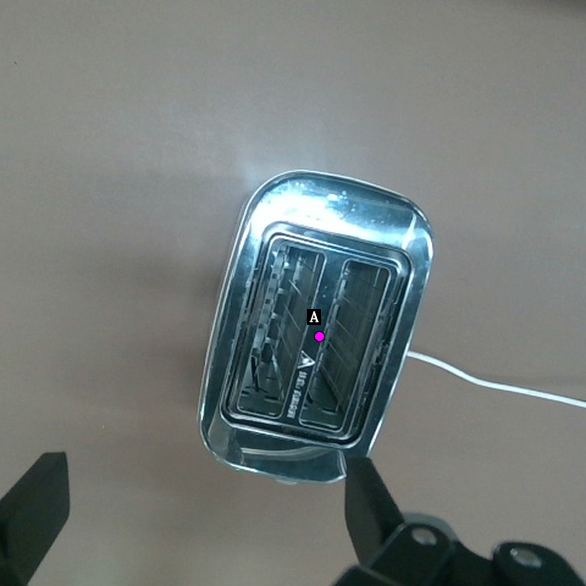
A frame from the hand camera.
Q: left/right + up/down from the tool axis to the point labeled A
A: Depth aside, aligning with the point labeled A needs a move of 7.3 centimeters right and 0.3 centimeters up.
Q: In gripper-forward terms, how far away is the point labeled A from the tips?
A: The along-axis distance from the fingertips to the point labeled A works out to 21.0 centimeters.
